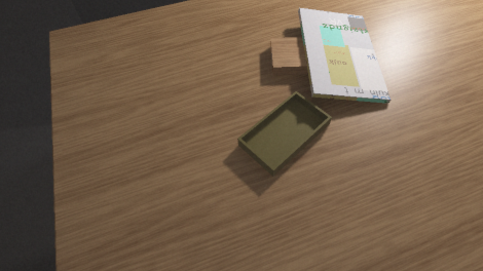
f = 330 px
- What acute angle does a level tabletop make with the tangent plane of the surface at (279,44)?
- 0 degrees
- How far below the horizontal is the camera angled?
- 57 degrees
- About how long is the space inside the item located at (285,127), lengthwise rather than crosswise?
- 10.1 cm
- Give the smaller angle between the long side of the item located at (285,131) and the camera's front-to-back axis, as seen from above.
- 52 degrees
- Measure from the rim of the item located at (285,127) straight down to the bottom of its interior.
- 1.3 cm
